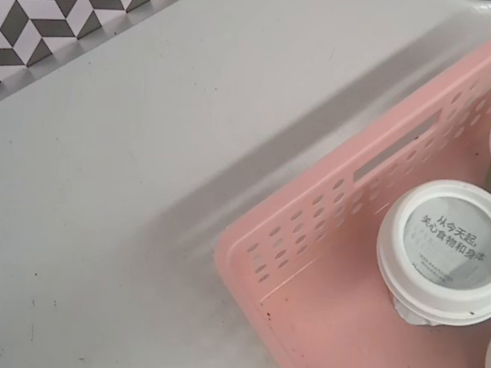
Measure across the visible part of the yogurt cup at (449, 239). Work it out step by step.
Actual span ~ 7.1 cm
Edge pixels: (449, 180), (449, 324)
Span in the image = 324 - 180 = 144 px
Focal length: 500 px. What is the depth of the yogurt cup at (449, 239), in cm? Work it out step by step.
Distance = focal length * actual span / span in the image = 500 * 7.1 / 144 = 24.7 cm
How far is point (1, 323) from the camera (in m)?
0.341
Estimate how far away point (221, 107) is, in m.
0.398
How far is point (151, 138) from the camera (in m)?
0.391
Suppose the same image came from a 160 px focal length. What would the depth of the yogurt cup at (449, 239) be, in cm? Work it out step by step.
Distance = focal length * actual span / span in the image = 160 * 7.1 / 144 = 7.9 cm
